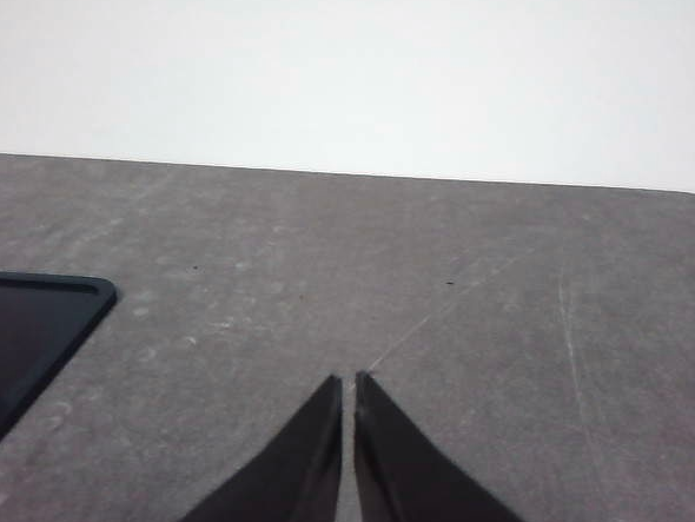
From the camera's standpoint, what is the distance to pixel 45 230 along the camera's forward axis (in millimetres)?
526

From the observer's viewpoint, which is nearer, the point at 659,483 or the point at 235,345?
the point at 659,483

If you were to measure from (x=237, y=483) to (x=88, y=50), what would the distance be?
0.733m

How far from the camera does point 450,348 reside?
382 mm

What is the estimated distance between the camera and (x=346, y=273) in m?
0.473

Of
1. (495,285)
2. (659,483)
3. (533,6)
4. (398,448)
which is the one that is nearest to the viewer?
(398,448)

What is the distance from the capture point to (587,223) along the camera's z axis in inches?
23.83

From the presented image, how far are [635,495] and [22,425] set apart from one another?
1.090ft

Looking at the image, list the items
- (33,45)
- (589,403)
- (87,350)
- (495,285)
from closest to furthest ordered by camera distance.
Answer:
(589,403) → (87,350) → (495,285) → (33,45)

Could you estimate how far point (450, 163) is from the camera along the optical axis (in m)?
0.712

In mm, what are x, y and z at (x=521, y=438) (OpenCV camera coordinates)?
(100, 102, 307)

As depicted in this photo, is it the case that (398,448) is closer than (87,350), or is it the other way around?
(398,448)

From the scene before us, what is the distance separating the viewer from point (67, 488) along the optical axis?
26.4cm

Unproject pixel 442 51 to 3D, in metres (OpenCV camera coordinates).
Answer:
(0.115, -0.255, 0.652)

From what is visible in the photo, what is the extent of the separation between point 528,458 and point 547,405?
50mm

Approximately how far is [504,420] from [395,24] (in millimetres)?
498

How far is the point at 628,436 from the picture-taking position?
1.027 feet

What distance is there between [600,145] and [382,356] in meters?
0.492

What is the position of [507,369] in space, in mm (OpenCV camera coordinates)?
(109, 74, 363)

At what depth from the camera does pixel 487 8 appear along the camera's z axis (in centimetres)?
62.9

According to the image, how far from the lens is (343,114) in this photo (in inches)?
27.23

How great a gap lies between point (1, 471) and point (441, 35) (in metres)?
0.605
